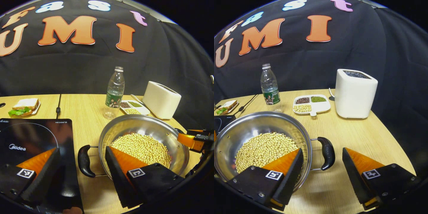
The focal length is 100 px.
Input: Is the surface at 61,46 more distant from the camera than 20 centimetres?
Output: Yes.
Input: Report the depth difference of the surface at 16,57 with respect to the surface at 22,141. Give it in centimeters.
Output: It's 17.9 centimetres farther away.
Input: The surface at 58,86 — depth (centimeters)?
Output: 55.3 centimetres, roughly.
Input: What distance separates the surface at 78,74 from the camera (centimeters)?
Output: I'd say 56.3 centimetres.
Input: Tell me how far into the scene the surface at 115,132 sits, measured from the camera. Give it in centimeters.
Output: Roughly 26.3 centimetres from the viewpoint.
Input: What depth does the camera see the surface at 92,132 at (centimeters)?
Output: I'd estimate 30.3 centimetres.
Input: What is the distance between the surface at 61,46 and the surface at 16,57, measured point to point (centimeters)?
Output: I get 32.4 centimetres.
